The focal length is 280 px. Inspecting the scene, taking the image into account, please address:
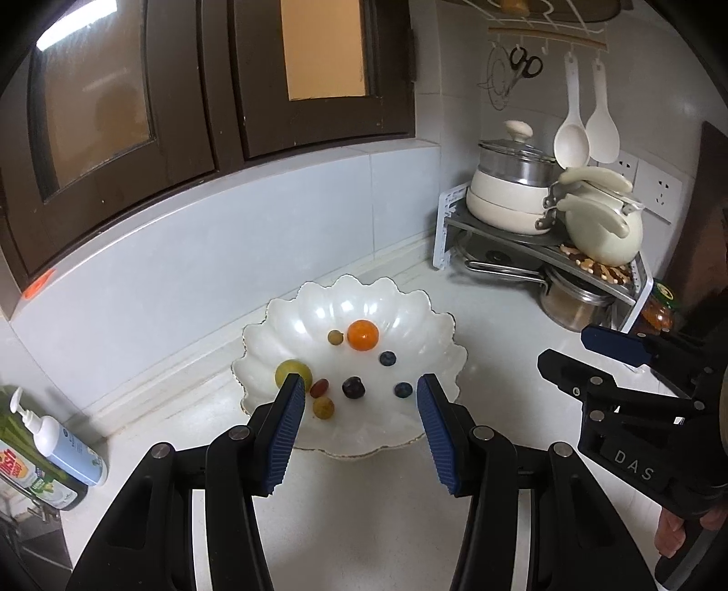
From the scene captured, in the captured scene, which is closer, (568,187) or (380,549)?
(380,549)

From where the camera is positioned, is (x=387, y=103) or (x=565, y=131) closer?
(x=565, y=131)

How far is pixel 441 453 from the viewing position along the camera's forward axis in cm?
7.5

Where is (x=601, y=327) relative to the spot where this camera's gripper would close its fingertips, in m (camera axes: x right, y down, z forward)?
(0.162, -0.022, 0.006)

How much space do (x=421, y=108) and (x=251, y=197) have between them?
395 millimetres

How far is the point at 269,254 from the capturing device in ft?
1.21

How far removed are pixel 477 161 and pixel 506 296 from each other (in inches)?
13.32

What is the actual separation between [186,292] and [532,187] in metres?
0.53

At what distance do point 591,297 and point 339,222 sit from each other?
42.7 cm

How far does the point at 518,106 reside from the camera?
35.0 centimetres

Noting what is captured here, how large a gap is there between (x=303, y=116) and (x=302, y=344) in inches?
13.74

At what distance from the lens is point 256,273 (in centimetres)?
37.0

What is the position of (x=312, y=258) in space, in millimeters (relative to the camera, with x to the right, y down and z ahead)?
(-75, -76, 422)

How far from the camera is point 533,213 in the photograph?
0.37m

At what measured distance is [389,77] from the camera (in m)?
0.39

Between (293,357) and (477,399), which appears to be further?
(293,357)

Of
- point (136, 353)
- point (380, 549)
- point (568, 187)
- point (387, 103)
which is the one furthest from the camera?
point (387, 103)

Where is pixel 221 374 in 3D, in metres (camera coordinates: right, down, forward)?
(-0.213, 0.101, 0.382)

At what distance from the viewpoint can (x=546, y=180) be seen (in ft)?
1.15

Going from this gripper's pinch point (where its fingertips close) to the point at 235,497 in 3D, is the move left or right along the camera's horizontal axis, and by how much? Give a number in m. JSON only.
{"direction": "left", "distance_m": 0.029}

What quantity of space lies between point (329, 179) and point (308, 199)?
0.04 m

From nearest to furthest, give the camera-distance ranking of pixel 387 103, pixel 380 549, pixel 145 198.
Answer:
pixel 380 549, pixel 145 198, pixel 387 103

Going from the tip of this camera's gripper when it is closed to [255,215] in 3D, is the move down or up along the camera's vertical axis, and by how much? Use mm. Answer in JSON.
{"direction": "up", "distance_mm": 153}

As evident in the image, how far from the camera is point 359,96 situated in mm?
386

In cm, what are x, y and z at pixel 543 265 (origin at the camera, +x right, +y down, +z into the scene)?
(33.1, -7.8, 43.0)

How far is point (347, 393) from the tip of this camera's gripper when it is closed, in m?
0.21

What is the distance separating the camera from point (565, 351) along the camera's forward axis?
374mm
